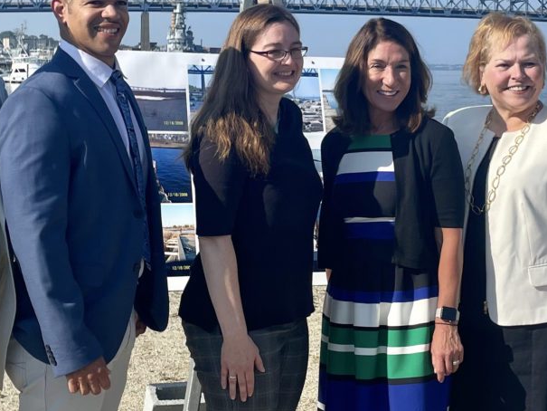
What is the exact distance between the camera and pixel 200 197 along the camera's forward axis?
2.61 meters

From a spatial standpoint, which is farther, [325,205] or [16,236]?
[325,205]

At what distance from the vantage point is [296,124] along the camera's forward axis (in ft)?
9.15

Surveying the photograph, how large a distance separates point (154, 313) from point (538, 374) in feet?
3.62

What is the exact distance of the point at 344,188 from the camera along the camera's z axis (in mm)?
2796

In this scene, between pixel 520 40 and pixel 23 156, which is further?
pixel 520 40

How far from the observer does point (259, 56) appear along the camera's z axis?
266 cm

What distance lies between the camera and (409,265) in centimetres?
272

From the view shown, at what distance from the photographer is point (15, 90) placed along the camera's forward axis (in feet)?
8.14

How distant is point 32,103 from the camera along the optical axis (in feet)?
7.90

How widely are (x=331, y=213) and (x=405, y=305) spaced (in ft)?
1.07

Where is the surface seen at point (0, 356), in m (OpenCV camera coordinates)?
(-0.68, 0.38, 2.54)

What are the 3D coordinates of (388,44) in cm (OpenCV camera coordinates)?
(31, -42, 273)

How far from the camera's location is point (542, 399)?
286cm

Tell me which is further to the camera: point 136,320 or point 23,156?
point 136,320

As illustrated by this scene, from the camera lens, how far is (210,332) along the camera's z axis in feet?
8.87

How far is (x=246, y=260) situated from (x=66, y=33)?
2.41 feet

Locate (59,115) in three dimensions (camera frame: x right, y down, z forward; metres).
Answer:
(-0.50, -0.21, 2.42)

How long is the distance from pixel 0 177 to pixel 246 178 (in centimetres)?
60

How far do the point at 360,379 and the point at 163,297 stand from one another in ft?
1.95

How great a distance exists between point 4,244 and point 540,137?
149 centimetres
